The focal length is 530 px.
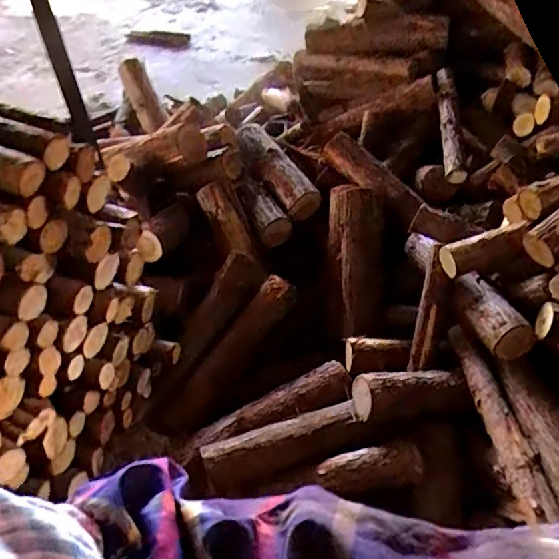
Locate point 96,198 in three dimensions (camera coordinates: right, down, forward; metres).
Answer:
(-0.383, -0.170, 1.113)

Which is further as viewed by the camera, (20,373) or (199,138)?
(199,138)

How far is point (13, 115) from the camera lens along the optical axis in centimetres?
107.2

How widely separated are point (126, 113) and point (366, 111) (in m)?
1.206

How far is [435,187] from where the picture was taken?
1.735 meters

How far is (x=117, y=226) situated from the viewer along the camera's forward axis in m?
1.099

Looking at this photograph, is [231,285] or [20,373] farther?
[231,285]

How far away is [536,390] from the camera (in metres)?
1.186

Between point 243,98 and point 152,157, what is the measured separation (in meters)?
0.912

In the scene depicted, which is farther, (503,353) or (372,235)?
(372,235)

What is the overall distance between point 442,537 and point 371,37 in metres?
2.106

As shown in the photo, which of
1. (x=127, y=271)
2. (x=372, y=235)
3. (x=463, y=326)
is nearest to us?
(x=127, y=271)

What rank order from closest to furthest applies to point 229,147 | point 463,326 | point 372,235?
1. point 463,326
2. point 372,235
3. point 229,147

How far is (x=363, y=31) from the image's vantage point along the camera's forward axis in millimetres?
2016

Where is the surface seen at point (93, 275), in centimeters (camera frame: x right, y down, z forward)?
(-40.1, -0.9, 114.7)

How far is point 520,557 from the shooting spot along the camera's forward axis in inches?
9.06

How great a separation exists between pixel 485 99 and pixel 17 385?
175.3cm

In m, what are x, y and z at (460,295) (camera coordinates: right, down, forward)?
(0.454, 0.039, 1.333)

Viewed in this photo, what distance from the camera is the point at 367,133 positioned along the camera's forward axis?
196.7 cm

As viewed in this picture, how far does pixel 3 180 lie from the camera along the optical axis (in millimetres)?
886

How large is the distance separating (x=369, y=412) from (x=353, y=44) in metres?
1.456

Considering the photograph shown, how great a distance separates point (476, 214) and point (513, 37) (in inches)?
29.98

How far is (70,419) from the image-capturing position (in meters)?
1.210
